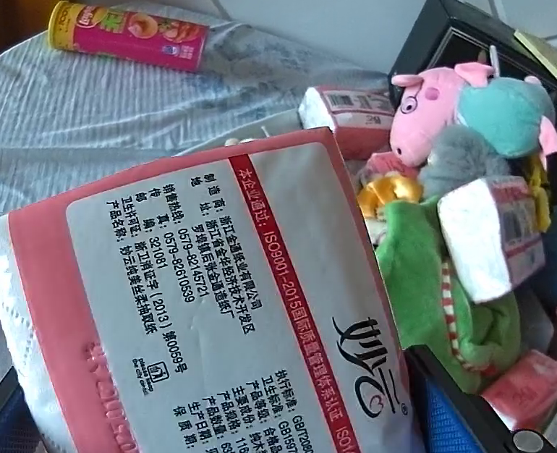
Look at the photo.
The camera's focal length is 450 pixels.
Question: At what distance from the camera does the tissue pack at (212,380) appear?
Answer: It's about 8.4 cm away.

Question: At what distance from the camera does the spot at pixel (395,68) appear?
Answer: It's about 69.0 cm away.

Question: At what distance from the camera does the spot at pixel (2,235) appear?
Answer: It's about 8.0 cm away.

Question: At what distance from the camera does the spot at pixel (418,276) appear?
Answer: It's about 31.5 cm away.

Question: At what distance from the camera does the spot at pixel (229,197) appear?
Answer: It's about 9.4 cm away.

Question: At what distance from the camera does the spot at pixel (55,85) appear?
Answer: It's about 48.9 cm away.

